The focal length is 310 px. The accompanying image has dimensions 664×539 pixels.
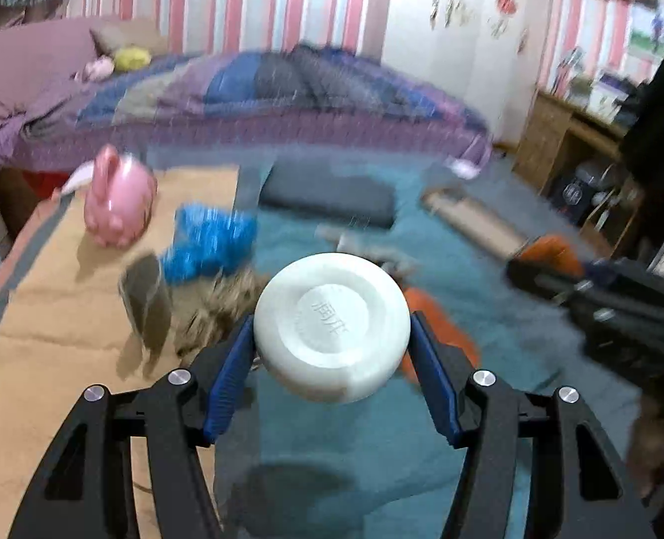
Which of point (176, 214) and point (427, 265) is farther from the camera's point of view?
point (427, 265)

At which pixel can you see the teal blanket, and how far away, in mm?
(381, 448), 167 mm

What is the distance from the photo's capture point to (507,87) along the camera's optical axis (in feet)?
6.629

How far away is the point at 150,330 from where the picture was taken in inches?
7.06

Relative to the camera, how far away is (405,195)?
391 mm

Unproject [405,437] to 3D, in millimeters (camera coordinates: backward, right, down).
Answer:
(-174, 47, 110)

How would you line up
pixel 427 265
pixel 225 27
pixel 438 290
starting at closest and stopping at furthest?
1. pixel 438 290
2. pixel 427 265
3. pixel 225 27

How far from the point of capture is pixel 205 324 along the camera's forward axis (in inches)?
7.38

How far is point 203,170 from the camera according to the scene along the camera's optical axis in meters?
0.362

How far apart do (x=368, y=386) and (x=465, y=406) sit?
0.036 m

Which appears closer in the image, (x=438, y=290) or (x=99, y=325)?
(x=99, y=325)

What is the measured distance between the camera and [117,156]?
229 mm

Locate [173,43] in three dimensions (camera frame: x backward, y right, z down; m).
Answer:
(-1.881, -1.404, -1.944)

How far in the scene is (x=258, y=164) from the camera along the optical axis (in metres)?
0.390

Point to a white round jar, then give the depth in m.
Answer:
(331, 349), 0.101 m

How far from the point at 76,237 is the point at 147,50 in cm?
239.9

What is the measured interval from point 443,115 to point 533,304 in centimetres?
82.3

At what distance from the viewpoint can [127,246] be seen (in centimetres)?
26.1

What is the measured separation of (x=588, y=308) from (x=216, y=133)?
0.908 meters
